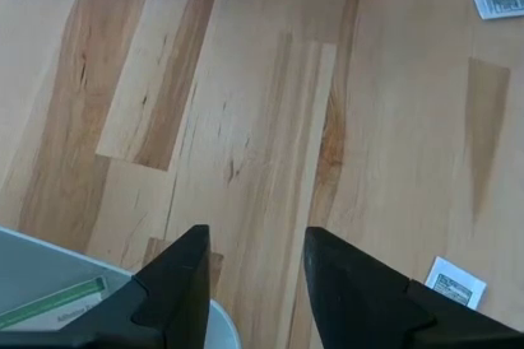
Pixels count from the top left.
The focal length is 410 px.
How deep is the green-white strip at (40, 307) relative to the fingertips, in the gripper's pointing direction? 0.082 meters
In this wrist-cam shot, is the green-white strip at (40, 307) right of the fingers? no
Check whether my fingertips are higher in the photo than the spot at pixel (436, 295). yes
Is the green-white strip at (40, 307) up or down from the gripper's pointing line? down
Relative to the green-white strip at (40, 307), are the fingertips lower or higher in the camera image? higher
